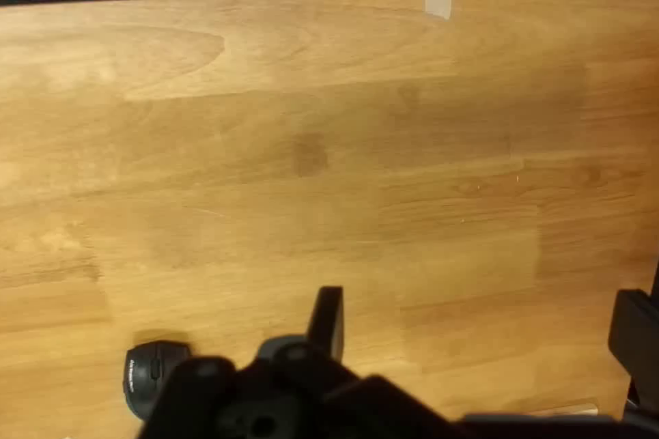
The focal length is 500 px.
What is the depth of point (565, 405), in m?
0.635
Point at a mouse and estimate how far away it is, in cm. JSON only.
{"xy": [155, 357], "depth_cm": 47.9}
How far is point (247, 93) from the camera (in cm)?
40.7
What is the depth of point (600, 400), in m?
0.642
